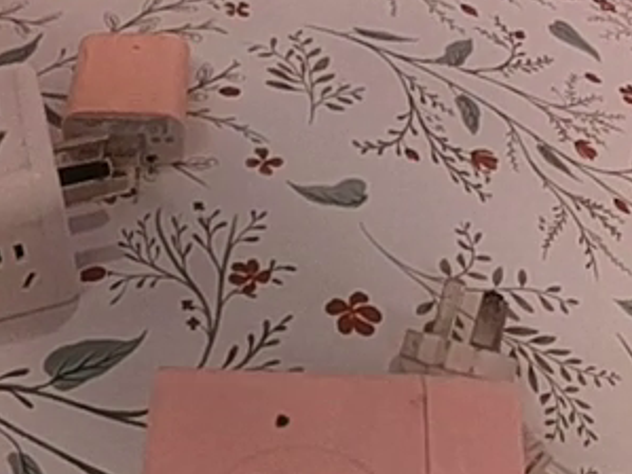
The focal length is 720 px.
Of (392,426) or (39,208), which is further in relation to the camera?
(39,208)

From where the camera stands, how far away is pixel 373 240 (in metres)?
0.248

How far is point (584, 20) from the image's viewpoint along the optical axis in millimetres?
364

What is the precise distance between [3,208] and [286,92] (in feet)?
0.471

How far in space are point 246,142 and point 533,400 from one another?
13.7cm

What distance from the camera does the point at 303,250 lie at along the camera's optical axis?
9.47 inches

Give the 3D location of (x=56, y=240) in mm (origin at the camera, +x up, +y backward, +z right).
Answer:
(0, -184, -69)

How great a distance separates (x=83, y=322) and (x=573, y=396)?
0.522ft

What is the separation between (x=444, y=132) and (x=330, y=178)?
0.187 feet

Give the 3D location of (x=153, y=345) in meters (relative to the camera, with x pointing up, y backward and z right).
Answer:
(-0.032, -0.211, -0.049)

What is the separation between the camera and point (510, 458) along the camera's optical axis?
0.339ft

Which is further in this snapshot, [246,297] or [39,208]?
[246,297]

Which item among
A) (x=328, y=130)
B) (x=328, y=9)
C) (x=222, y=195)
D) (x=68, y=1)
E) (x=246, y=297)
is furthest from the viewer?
(x=328, y=9)

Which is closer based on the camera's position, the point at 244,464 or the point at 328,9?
the point at 244,464

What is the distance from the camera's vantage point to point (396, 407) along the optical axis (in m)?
0.107

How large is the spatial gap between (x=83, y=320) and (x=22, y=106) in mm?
68

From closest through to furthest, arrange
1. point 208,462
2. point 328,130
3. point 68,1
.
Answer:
point 208,462 → point 328,130 → point 68,1

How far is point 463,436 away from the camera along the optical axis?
105 mm

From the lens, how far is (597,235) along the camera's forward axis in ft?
0.882

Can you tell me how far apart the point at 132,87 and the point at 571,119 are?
191 millimetres

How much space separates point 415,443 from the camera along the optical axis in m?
0.104

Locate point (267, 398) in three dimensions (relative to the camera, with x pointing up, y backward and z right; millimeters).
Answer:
(-25, -108, -7)

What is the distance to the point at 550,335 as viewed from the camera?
0.237 m
